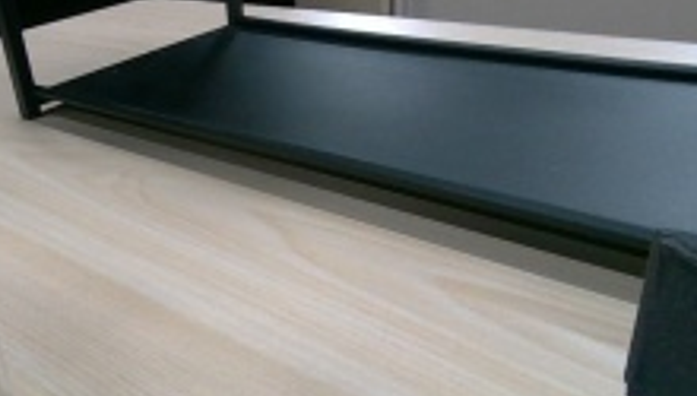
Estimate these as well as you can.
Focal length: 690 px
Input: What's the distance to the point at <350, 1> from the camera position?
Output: 1556 millimeters from the camera.
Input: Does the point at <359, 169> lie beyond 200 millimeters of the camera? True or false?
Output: True.
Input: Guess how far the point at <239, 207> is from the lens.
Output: 304 millimeters or so.
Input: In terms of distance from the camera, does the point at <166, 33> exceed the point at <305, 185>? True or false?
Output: True.
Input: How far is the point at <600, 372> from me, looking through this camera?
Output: Around 216 millimeters.
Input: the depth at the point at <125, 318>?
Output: It's roughly 232 millimeters from the lens.
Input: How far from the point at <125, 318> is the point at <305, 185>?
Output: About 118 millimeters apart.
